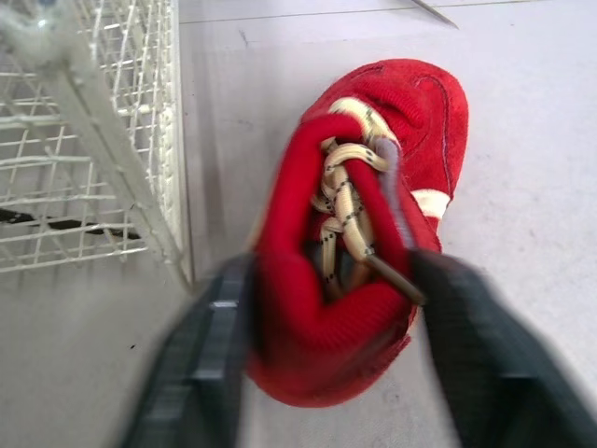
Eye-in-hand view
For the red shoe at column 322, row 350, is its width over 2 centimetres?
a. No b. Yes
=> b. Yes
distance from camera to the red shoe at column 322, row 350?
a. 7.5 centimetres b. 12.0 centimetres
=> a. 7.5 centimetres
